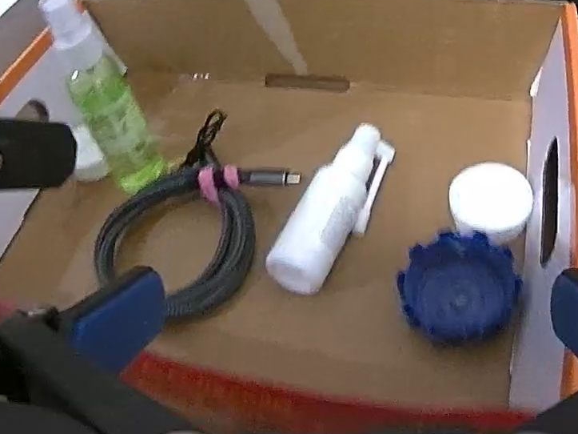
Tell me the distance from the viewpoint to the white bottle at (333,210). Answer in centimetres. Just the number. 28.0
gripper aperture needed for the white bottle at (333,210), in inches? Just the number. 1.4
